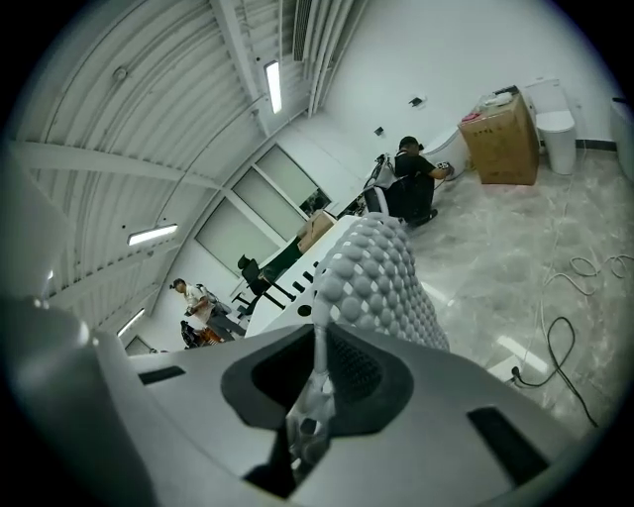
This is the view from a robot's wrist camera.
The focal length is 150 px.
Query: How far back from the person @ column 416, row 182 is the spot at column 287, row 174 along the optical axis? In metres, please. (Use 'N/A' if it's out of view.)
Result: 2.48 m more distance.
